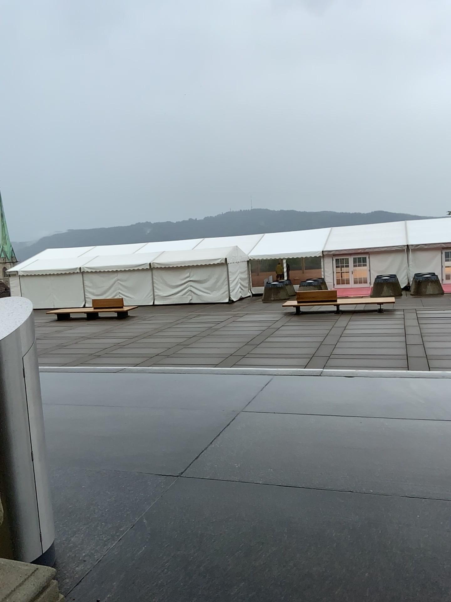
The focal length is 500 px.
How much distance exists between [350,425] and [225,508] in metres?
1.56

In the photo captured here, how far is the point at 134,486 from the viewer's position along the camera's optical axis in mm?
3146

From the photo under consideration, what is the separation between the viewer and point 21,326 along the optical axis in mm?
2227

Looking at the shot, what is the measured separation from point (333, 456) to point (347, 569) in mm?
1246

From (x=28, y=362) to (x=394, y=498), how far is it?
6.86 feet

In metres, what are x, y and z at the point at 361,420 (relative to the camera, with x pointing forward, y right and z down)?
(4.10, 1.11, 0.99)

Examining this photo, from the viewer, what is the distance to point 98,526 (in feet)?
8.84

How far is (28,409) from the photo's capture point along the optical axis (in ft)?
7.29

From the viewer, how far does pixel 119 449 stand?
12.3 feet

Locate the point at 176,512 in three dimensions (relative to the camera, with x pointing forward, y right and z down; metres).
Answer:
(2.79, -0.28, 1.19)

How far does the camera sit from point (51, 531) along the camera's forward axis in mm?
2375

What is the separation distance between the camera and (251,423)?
164 inches

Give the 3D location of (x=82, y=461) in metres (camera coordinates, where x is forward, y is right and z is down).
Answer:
(3.60, -1.04, 1.16)

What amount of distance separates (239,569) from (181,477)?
1.04 meters

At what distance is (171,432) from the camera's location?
403 cm

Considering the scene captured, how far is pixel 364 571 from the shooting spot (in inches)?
86.3
